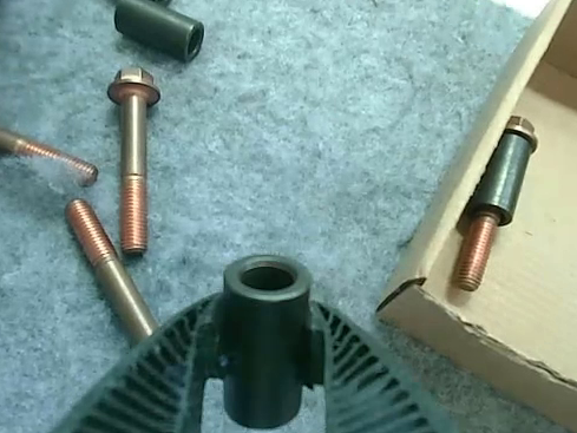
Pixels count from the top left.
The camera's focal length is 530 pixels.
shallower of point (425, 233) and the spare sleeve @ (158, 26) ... Point (425, 233)
